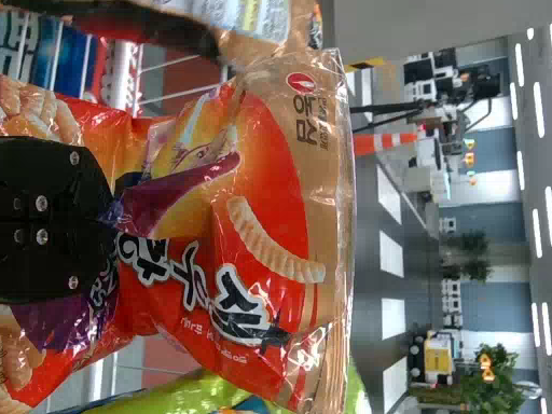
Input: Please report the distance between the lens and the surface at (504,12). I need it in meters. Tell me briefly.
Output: Depth: 1.70 m.
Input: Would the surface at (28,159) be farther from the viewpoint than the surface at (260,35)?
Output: no
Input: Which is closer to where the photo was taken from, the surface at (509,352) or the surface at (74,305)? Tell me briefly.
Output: Should be the surface at (74,305).
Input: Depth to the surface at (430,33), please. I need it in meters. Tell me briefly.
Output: 1.87 m or so.
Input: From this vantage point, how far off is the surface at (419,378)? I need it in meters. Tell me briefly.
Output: 5.64 m.
